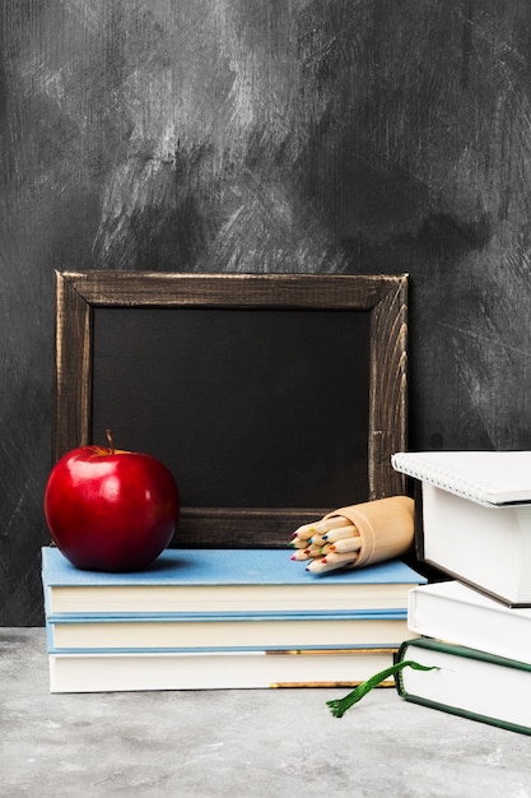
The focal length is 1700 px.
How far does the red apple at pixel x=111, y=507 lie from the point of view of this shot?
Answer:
Maybe 99.4cm.
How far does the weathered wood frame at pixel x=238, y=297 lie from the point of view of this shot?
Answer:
Maybe 112.0cm.
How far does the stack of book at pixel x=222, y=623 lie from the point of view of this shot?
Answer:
Maybe 98.9cm.
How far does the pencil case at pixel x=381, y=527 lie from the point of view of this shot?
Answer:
Maybe 103.3cm.
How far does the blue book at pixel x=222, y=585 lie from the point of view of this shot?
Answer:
Maybe 98.7cm.
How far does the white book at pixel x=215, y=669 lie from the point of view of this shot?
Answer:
Maybe 99.3cm.
